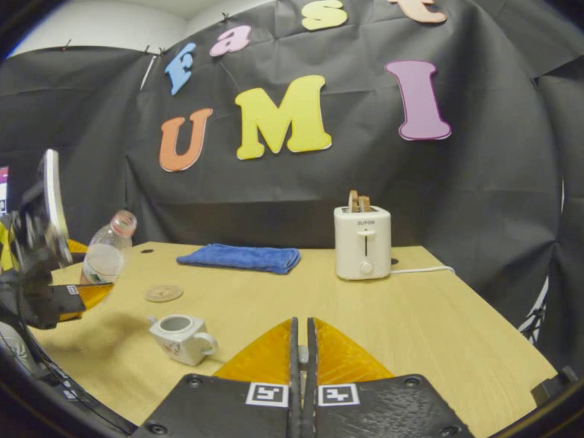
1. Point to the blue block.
Not found.
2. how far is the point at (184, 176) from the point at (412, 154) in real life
34.2 in.
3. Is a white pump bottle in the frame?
No.
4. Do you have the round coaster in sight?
Yes.
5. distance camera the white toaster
18.6 in.
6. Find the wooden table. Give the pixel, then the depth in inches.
(423, 328), 10.5 in
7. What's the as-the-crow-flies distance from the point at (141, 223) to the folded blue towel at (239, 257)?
29.3 in.
